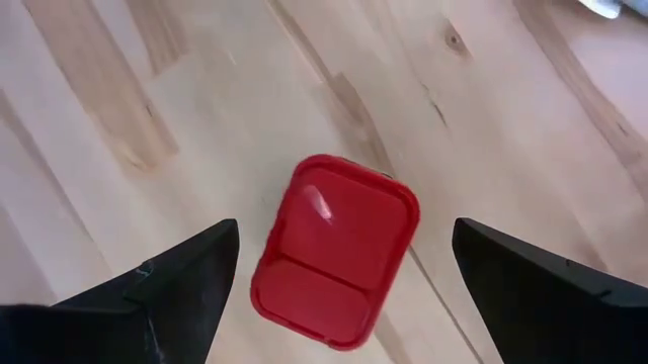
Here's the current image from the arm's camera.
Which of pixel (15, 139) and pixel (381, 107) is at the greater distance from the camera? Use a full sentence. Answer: Comparing pixel (381, 107) and pixel (15, 139), the more distant object is pixel (15, 139).
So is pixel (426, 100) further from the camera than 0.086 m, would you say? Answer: Yes.
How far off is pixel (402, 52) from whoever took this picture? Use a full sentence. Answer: Pixel (402, 52) is at a depth of 0.19 m.
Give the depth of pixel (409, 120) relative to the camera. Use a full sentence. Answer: The picture puts pixel (409, 120) at a depth of 0.19 m.
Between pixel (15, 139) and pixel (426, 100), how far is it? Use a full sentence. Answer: As the crow flies, pixel (426, 100) to pixel (15, 139) is 0.27 m.
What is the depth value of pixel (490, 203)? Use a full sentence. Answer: In this image, the depth of pixel (490, 203) is roughly 0.19 m.
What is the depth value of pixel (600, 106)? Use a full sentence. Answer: Pixel (600, 106) has a depth from the camera of 0.18 m.
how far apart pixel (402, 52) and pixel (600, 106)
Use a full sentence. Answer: distance from pixel (402, 52) to pixel (600, 106) is roughly 0.11 m
